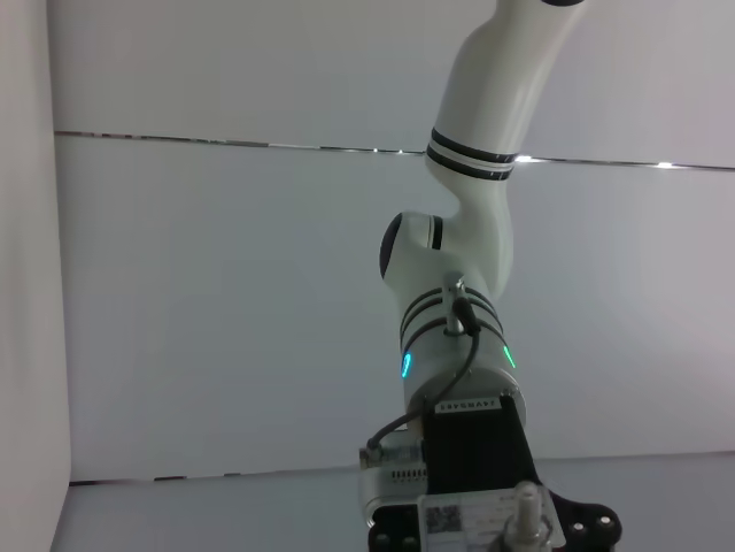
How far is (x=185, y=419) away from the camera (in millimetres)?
819

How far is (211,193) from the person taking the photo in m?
0.747

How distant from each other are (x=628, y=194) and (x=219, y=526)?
607 mm

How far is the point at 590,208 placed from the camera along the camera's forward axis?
0.839m

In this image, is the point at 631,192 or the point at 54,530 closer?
the point at 54,530

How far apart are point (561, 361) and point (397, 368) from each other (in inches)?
8.40

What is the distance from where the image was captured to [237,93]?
0.718 meters

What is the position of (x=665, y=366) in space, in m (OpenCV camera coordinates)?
(0.383, 0.117, 0.926)

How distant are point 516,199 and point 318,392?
33.0 centimetres

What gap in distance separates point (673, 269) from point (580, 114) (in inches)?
9.46

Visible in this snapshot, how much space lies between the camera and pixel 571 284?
86.3cm

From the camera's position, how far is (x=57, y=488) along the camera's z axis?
73.1 centimetres

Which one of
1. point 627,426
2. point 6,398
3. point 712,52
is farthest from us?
point 627,426

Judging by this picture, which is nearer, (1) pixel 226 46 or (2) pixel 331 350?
(1) pixel 226 46

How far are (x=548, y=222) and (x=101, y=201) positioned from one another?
0.503 meters

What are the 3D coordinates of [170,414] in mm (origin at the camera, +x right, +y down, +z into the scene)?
(-238, 159, 814)

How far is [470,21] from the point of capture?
29.16 inches

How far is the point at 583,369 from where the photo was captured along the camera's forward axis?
0.902 m

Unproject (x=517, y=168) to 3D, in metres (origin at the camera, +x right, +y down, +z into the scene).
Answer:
(0.164, -0.127, 0.807)

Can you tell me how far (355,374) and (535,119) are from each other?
0.366 meters

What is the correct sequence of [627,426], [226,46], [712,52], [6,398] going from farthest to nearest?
[627,426] > [712,52] > [226,46] > [6,398]

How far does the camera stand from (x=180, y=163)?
732mm

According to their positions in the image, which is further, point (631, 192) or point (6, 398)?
point (631, 192)
